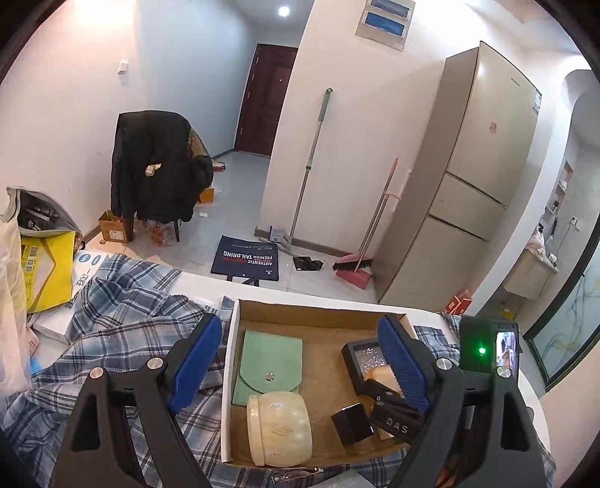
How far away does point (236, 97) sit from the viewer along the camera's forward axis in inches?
121.18

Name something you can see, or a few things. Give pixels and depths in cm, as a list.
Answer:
- cream jar [279, 428]: 13.3 cm

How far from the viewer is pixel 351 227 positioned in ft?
5.455

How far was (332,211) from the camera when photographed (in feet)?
5.288

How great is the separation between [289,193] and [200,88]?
6.456 feet

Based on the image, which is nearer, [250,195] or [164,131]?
[164,131]

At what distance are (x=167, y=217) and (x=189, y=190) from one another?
0.735 ft

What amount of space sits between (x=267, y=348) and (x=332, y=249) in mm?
1563

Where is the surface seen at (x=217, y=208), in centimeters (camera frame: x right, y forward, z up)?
(-76.1, 200.6, 41.0)

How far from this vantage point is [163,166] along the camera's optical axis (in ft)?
3.343

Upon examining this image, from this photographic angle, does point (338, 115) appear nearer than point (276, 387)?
No

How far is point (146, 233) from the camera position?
1.472 metres

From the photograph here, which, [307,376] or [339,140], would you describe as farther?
[339,140]

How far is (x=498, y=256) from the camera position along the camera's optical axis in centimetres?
117.0

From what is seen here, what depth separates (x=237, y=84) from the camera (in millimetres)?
2901

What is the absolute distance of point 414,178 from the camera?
1288 mm

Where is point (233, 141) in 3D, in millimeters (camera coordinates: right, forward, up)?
(-1217, 3731, 2042)

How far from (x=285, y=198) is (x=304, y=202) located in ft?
0.447
